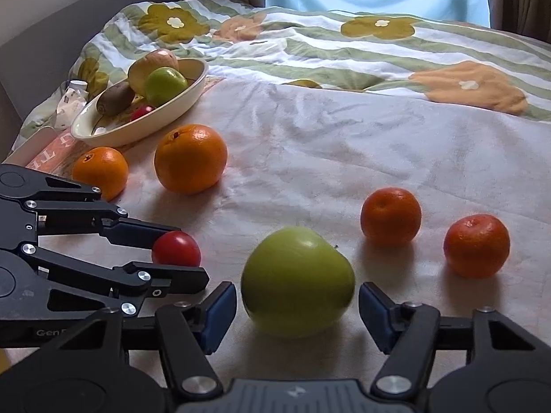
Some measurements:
Scanning the image column by column from left to right, which do you reach first, the green fruit seen at <296, 282> or the small red tomato seen at <175, 248>?
(1) the small red tomato
(2) the green fruit
(1)
If the camera swivels sideways, in which direction, right or left, does the small red tomato seen at <175, 248> get centred before it is lost?
(1) right
(2) left
(2)
